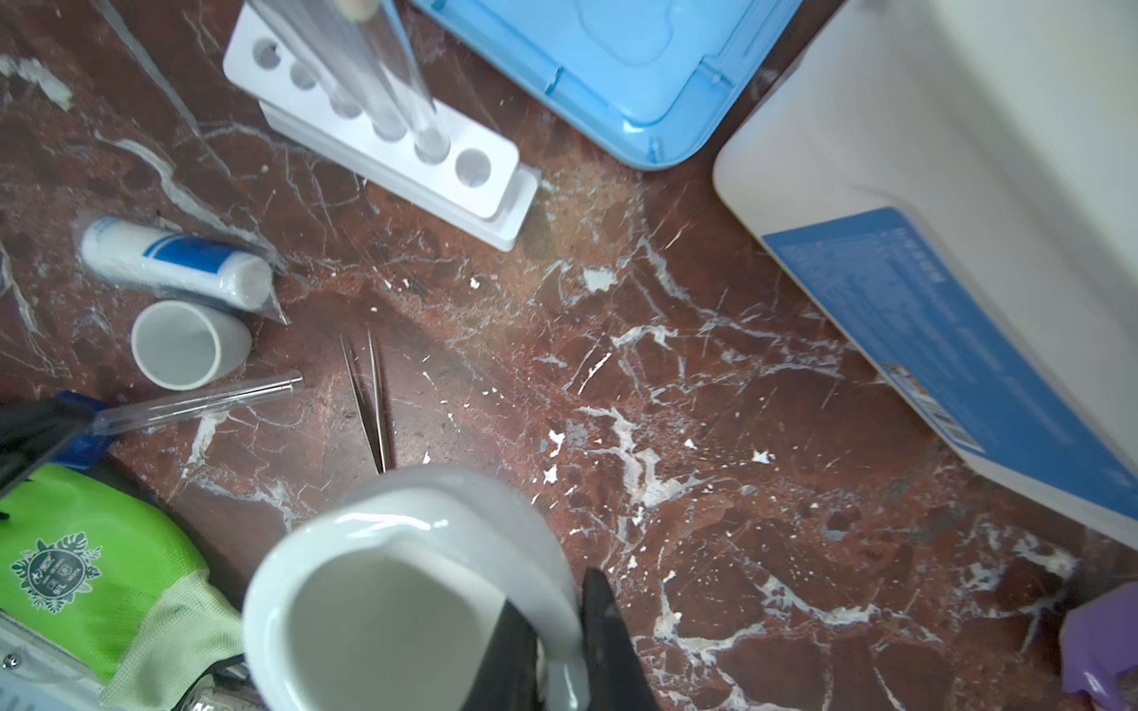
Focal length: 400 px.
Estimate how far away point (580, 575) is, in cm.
27.8
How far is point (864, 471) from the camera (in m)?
0.275
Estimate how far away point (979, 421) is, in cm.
20.6
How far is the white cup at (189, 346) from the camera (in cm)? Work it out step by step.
Physical size ≈ 4.7 cm
Opposite edges: (176, 391), (202, 306)
Apparent size = √((202 - 176)² + (391 - 306)²) = 89 px
Distance = focal length × physical size / apparent size = 400 × 4.7 / 89 = 21.1 cm
